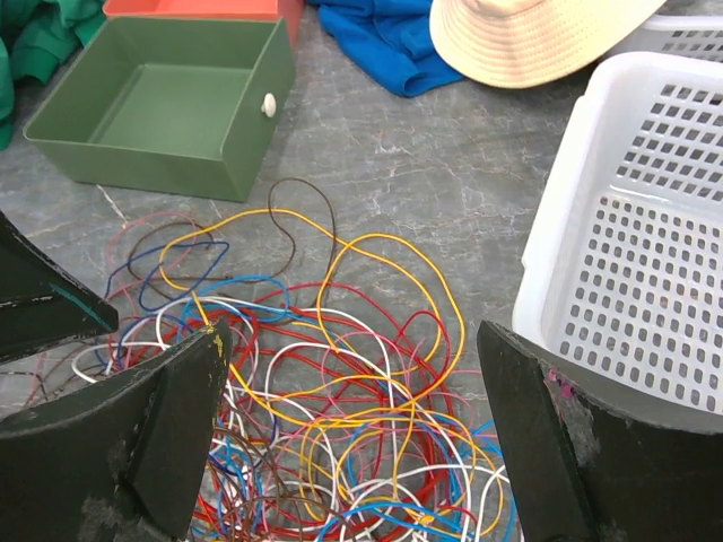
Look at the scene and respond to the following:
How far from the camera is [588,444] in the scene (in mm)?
80

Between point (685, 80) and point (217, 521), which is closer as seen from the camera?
point (217, 521)

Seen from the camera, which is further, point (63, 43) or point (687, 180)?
point (63, 43)

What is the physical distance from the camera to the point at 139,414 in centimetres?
8.8

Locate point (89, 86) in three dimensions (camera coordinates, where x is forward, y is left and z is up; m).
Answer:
(0.448, 0.276, 0.191)

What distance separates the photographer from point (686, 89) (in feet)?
1.027

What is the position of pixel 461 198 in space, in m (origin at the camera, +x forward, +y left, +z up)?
(0.391, -0.090, 0.065)

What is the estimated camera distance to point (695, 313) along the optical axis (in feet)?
1.046

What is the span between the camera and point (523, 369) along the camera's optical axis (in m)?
0.110

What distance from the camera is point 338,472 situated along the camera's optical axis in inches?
11.17

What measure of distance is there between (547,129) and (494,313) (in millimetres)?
205

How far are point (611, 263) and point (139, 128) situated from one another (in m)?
0.469

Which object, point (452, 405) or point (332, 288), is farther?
point (332, 288)

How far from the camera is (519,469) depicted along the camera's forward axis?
11.4 cm

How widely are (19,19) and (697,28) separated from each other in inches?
25.61

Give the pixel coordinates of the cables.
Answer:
(362, 419)

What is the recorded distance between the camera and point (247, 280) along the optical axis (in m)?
0.366

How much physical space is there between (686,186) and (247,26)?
0.430 meters
